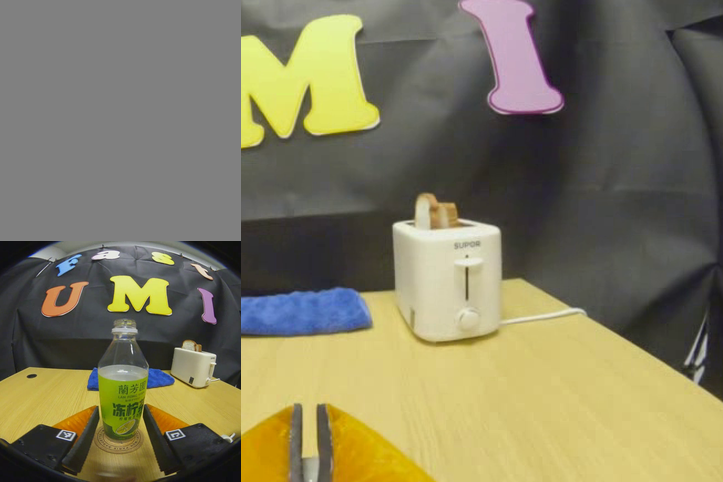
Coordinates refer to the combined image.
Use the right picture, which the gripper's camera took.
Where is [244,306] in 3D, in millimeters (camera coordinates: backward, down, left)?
(-485, 130, 391)

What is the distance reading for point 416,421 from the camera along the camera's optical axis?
0.277 m

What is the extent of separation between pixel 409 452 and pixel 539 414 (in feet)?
0.410

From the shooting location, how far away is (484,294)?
451mm

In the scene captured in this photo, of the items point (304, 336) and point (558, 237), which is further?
point (558, 237)

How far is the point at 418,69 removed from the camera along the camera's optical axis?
1.963 feet

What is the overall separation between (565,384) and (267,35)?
87.4cm

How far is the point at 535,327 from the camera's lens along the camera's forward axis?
1.670ft

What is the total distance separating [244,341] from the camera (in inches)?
15.43

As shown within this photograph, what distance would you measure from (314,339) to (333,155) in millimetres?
383

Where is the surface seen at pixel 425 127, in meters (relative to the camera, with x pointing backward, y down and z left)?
(-0.610, -0.231, 0.088)

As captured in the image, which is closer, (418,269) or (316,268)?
(418,269)

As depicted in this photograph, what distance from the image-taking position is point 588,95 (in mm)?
636

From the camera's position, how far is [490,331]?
0.471 metres

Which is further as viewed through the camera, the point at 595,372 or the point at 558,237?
the point at 558,237

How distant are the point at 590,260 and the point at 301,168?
60.5 cm

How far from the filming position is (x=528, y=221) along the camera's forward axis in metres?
0.685
